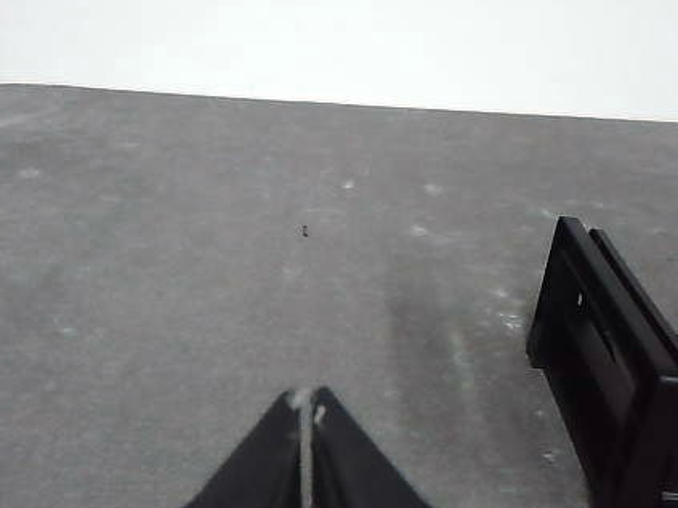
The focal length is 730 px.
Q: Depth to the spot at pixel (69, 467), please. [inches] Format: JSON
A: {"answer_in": 11.4}
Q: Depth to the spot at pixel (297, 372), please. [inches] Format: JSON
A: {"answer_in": 13.8}
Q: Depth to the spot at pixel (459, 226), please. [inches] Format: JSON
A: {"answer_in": 19.6}
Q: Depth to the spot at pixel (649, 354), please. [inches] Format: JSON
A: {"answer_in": 9.7}
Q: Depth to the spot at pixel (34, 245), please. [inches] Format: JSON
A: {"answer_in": 17.3}
